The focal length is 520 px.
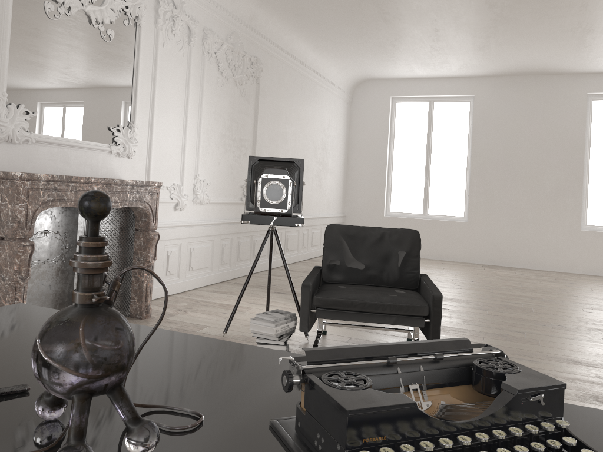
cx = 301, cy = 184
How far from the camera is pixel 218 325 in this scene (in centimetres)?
460

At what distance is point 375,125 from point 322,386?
11.1 m

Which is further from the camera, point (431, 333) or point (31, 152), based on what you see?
point (31, 152)

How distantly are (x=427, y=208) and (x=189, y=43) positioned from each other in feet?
22.7

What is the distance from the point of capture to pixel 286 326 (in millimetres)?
3558

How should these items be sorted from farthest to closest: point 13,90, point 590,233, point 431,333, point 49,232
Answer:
point 590,233 → point 49,232 → point 13,90 → point 431,333

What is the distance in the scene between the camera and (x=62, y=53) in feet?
14.0

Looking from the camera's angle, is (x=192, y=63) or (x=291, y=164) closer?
(x=291, y=164)

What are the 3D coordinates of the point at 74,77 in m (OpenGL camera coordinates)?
(-1.91, 0.90, -4.39)

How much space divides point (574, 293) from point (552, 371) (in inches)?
166

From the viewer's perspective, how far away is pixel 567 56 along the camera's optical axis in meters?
8.89

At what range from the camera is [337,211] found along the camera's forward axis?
11147 millimetres

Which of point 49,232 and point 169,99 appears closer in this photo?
point 49,232

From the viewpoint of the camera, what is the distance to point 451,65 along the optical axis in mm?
9934

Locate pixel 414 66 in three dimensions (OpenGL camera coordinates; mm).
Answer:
(2217, 2301, -10182)

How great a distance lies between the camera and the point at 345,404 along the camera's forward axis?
0.57 metres

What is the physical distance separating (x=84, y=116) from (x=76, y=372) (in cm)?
432

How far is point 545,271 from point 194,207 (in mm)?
7126

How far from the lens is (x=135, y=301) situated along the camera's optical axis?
4.69m

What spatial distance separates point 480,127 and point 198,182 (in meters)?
6.74

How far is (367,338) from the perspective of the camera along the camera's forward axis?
4461mm

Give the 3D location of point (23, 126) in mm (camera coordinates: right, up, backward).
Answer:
(-2093, 438, -3915)

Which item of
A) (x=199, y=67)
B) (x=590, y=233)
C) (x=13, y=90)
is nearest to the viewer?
(x=13, y=90)
